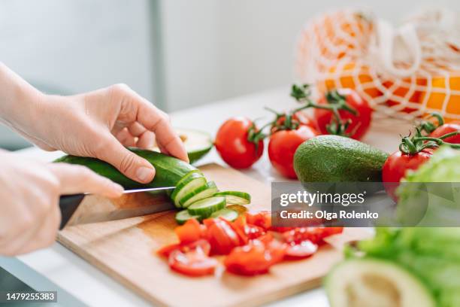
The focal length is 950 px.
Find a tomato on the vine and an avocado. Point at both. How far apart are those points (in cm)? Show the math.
Tomato on the vine: at (346, 114), depth ~ 119.4 cm
Avocado: at (338, 160), depth ~ 98.9 cm
Gap in the image plane ~ 6.5 cm
Depth gap = 119.4 - 98.9 = 20.5 cm
Straight-line distance = sqrt(gap in the image plane**2 + depth gap**2) = sqrt(6.5**2 + 20.5**2) = 21.5 cm
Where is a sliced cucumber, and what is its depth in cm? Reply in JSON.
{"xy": [207, 206], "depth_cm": 95.4}
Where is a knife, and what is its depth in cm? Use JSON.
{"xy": [112, 215], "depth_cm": 96.0}
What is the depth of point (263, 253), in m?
0.854
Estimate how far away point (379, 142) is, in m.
1.234
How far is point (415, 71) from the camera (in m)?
1.203
